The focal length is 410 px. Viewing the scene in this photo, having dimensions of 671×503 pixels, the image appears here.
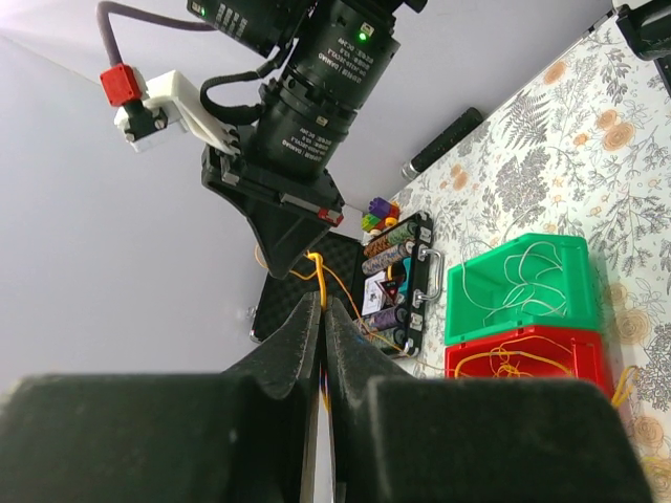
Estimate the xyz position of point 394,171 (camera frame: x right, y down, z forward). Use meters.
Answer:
(0.171, -0.213, 1.042)

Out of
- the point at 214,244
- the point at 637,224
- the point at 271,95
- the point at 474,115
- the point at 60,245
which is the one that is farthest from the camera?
the point at 214,244

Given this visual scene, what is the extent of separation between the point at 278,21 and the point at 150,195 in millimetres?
760

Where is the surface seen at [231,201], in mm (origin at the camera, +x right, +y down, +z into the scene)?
(-67, -37, 285)

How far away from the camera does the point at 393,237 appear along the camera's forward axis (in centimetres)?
88.3

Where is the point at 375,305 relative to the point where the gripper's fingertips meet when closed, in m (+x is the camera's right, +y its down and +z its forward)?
(0.104, 0.088, 0.722)

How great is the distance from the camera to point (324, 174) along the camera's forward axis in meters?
0.305

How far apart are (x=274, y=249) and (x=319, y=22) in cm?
16.8

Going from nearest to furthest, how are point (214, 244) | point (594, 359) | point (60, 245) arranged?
1. point (594, 359)
2. point (60, 245)
3. point (214, 244)

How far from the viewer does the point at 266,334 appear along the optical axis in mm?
865

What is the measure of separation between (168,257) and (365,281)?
0.436 meters

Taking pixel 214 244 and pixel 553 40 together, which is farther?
pixel 214 244

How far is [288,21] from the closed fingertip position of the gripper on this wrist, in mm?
176

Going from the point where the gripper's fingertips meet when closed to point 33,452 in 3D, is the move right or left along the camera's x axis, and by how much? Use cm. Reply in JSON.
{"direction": "left", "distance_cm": 2.0}

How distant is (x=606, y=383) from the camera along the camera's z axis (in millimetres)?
415

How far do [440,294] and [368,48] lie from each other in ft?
1.850

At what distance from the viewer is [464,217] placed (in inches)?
29.92

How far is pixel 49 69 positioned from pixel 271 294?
0.696 metres

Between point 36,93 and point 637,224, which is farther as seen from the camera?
point 36,93

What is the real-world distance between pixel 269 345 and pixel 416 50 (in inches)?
32.14

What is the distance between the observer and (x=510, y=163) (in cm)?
70.4

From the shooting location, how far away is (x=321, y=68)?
0.244m

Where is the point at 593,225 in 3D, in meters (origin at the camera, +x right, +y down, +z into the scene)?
(0.341, -0.038, 0.520)

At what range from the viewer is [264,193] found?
281 millimetres

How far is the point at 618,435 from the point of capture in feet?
0.102

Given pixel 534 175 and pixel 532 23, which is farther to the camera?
pixel 532 23

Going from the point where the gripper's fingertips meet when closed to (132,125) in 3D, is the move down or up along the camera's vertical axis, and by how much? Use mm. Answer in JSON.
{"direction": "up", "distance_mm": 94}
